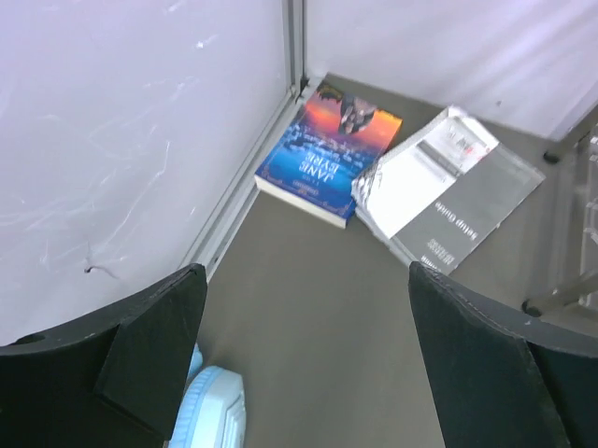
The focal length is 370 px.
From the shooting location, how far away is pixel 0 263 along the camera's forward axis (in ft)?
0.92

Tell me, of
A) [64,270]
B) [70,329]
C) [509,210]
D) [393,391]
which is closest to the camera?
[70,329]

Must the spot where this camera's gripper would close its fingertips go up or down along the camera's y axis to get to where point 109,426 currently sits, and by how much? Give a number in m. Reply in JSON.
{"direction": "down", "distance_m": 0.025}

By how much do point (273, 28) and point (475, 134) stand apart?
1.153ft

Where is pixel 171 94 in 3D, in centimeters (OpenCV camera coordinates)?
(-14.3, -14.0, 39.1)

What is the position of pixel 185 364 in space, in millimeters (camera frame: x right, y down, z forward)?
(-41, 48, 125)

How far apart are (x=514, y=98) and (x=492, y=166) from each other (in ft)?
0.37

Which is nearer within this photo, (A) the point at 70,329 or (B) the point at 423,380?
(A) the point at 70,329

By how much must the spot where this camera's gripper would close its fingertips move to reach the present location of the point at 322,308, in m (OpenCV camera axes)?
(0.023, 0.087, 0.314)

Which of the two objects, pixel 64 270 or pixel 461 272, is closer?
pixel 64 270

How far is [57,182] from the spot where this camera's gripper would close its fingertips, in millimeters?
262

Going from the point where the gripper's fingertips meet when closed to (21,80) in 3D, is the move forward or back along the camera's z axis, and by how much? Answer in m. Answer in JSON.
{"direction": "forward", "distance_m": 0.097}

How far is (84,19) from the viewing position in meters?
0.27

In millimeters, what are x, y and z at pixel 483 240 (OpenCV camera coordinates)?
(246, 22, 498)

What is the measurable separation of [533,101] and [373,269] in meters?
0.36

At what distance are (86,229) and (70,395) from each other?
1.083 feet

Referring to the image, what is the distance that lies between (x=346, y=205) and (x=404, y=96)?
262 mm

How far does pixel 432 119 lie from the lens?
1.989 ft

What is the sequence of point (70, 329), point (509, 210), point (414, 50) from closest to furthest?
point (70, 329) < point (509, 210) < point (414, 50)

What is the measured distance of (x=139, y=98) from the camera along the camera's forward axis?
351mm

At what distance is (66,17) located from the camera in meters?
0.26

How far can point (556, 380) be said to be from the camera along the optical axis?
2.30 inches

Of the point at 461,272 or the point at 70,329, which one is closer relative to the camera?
the point at 70,329

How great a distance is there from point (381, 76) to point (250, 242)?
14.37 inches

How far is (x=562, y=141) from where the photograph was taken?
0.57 m

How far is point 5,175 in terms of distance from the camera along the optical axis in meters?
0.26

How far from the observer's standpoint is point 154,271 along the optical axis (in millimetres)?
489
